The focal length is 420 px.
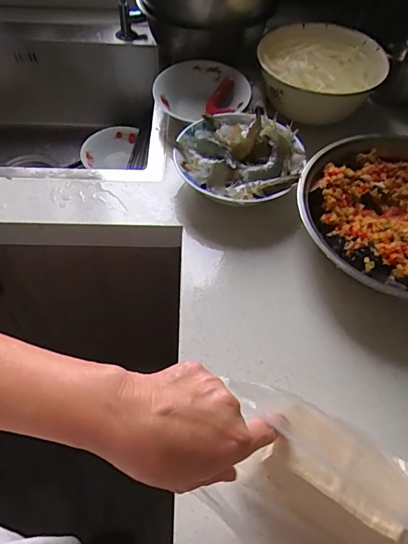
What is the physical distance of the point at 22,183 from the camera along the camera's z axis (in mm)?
590

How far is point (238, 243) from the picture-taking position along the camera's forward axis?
1.788ft

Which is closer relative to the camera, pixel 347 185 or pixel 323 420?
pixel 323 420

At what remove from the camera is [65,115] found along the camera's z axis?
38.77 inches

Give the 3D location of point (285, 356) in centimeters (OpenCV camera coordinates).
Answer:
(8.9, 9.2, 45.4)

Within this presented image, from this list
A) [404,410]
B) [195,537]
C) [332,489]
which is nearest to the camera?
[332,489]

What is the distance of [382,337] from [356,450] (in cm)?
21.3

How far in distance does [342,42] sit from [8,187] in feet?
1.886

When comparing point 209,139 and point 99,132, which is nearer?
point 209,139

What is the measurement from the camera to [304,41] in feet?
2.257

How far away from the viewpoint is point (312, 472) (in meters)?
0.316

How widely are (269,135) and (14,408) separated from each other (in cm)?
46.2

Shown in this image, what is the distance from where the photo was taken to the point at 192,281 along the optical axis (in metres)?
0.514

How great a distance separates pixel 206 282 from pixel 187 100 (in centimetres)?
35.0

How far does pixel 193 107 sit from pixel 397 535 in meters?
0.629

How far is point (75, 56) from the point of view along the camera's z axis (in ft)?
2.741

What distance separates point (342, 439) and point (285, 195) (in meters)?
0.304

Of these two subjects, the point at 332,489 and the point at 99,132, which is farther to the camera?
the point at 99,132

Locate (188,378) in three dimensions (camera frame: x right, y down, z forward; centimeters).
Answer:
(-1.0, 7.2, 28.0)

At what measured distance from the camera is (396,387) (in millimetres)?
439

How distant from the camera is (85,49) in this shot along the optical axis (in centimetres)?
82.0

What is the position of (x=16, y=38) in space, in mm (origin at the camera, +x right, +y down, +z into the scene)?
(-356, -442, 789)

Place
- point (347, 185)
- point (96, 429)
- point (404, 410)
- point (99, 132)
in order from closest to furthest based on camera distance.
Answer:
point (96, 429) → point (404, 410) → point (347, 185) → point (99, 132)
